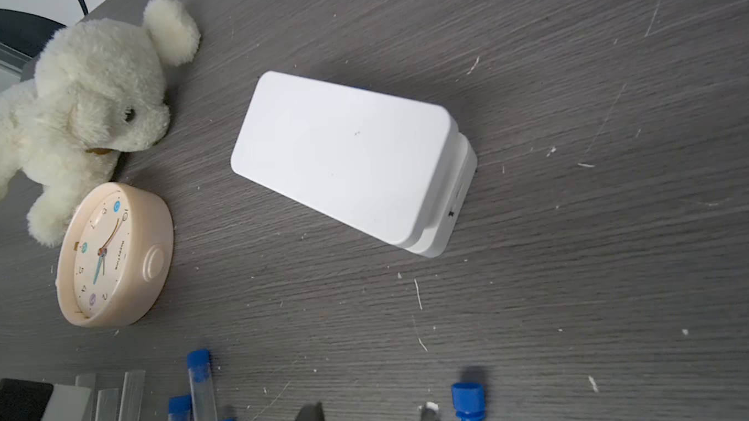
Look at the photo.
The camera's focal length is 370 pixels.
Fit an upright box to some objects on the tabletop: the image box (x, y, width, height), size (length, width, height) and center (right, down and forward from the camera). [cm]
- white rectangular box: [231, 72, 245, 185]; [13.8, 6.6, 5.8]; [-1.2, -2.7, 22.8] cm

